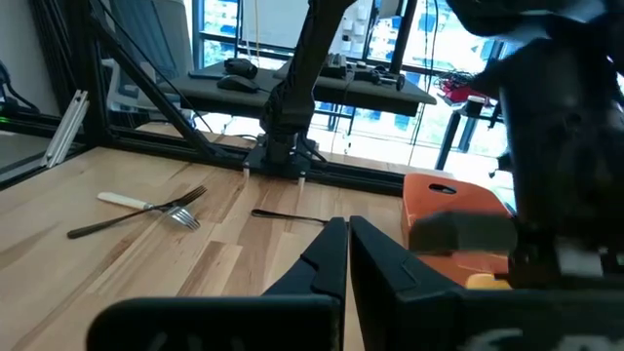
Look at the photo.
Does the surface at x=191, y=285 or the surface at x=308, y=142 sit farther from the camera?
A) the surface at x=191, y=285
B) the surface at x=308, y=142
B)
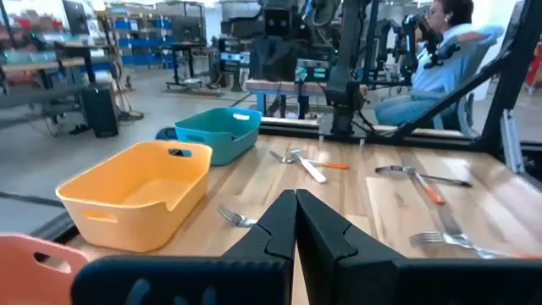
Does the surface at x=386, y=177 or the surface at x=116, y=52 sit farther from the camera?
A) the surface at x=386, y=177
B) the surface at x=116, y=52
B)
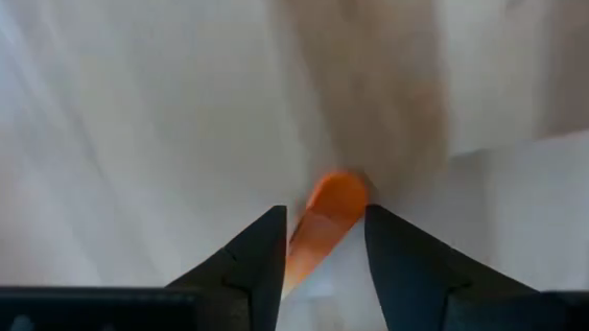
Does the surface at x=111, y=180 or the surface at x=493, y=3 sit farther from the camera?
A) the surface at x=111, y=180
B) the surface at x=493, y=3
A)
